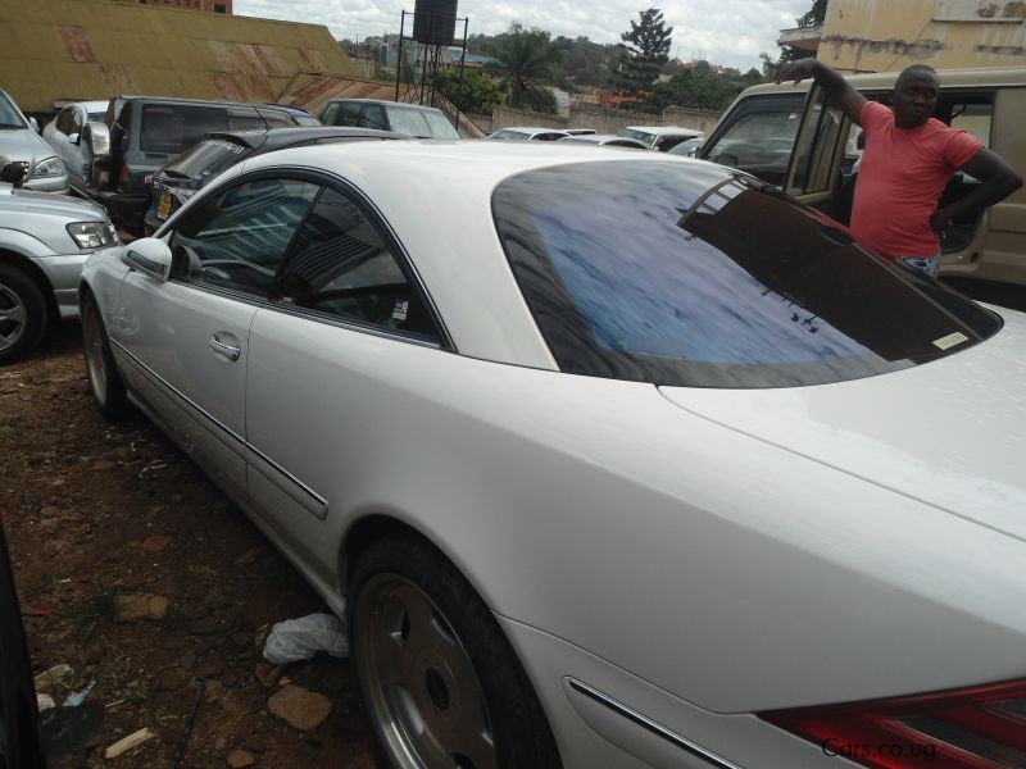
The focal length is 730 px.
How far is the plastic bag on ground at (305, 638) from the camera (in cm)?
225.2
